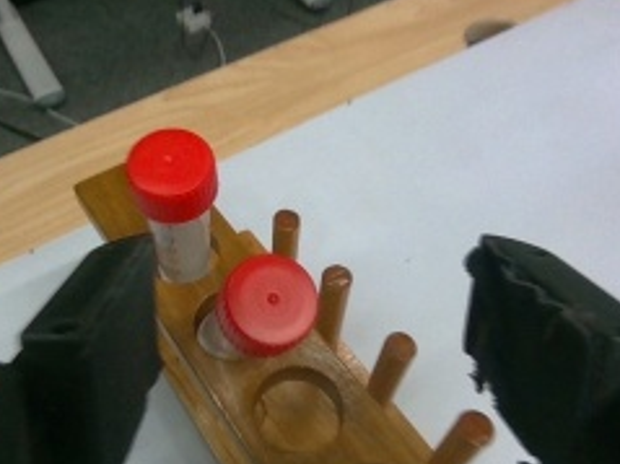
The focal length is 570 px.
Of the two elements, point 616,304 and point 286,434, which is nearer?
point 616,304

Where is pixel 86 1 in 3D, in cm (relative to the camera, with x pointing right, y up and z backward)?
(-62.3, 64.3, -154.7)

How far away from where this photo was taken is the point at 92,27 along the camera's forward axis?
147.2 cm

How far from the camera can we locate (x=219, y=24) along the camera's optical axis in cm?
148.4

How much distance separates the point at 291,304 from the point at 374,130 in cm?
23.2

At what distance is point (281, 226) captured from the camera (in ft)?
0.64

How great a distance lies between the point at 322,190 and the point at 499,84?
0.474ft

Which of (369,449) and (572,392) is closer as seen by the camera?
(572,392)

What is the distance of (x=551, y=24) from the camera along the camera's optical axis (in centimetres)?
40.7

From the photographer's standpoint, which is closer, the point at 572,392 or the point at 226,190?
the point at 572,392

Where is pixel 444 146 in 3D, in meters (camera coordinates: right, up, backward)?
(0.075, 0.048, -0.328)

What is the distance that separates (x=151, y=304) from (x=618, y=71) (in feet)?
1.24

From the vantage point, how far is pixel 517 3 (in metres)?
0.46

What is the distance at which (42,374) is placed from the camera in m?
0.07

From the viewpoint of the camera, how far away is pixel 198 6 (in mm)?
1503

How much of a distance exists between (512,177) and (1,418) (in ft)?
0.98

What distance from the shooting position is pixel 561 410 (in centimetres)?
7.8
